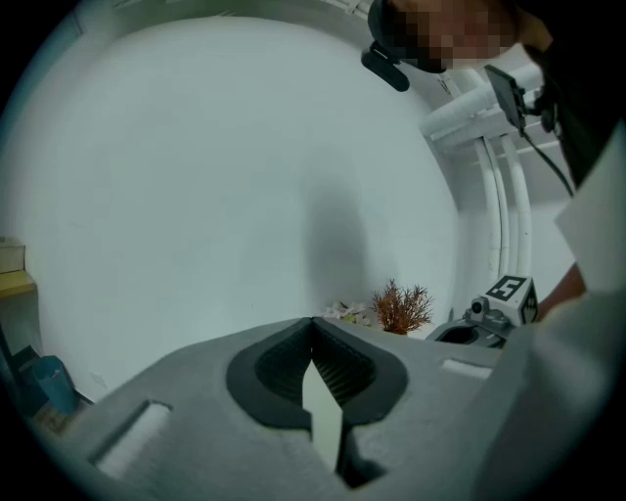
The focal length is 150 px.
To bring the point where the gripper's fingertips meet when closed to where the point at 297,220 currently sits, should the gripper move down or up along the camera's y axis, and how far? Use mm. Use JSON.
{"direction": "up", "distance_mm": 134}

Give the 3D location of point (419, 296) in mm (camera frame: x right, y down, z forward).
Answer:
(337, 156, 397)

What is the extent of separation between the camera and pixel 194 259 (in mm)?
328

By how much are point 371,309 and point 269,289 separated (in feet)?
1.259

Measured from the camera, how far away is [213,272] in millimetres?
348

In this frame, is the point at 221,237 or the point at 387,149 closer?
the point at 221,237

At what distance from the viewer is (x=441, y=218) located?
0.745 metres

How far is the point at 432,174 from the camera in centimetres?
72.0

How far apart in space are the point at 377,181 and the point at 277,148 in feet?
1.300

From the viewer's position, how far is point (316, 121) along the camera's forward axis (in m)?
0.445

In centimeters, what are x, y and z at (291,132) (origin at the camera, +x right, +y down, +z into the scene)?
(-7.0, -38.5, 41.6)

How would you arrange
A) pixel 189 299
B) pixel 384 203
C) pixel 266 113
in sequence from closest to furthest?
pixel 189 299
pixel 266 113
pixel 384 203

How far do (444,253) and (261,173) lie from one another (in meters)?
1.088

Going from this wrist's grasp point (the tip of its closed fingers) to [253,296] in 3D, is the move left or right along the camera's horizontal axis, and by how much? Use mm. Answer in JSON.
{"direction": "left", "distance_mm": 174}

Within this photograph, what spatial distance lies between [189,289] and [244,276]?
159 millimetres

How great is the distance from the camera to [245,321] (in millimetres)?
376

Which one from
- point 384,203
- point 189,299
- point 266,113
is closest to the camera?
point 189,299

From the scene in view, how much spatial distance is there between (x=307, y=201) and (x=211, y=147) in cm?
33.6

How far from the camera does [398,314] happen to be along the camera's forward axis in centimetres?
43.2

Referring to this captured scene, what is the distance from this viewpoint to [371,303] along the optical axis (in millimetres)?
528

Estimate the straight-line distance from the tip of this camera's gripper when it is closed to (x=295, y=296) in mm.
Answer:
338

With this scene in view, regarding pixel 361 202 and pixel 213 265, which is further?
pixel 361 202

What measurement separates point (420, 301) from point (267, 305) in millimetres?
483

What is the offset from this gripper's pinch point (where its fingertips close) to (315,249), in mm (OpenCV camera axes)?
(-1, -50, 339)

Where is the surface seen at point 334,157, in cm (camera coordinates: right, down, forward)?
(7.4, -32.1, 47.0)

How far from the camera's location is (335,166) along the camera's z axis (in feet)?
1.547

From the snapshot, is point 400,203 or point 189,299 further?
point 400,203
